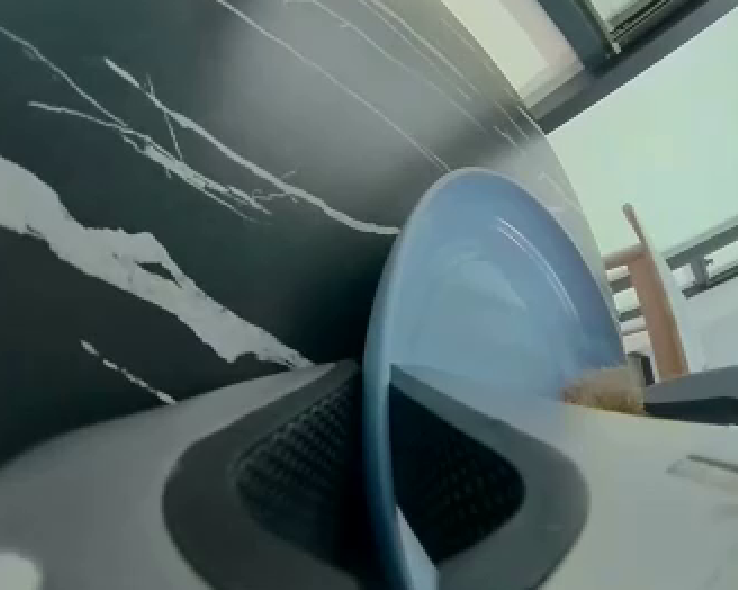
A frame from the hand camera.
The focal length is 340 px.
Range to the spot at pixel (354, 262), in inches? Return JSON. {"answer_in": 5.5}
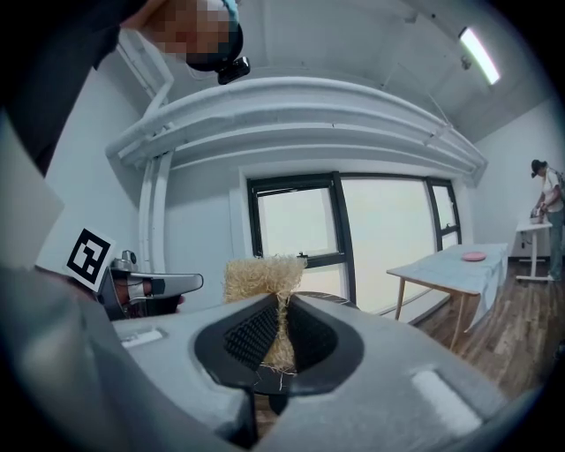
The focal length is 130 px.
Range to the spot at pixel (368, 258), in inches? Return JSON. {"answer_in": 51.4}
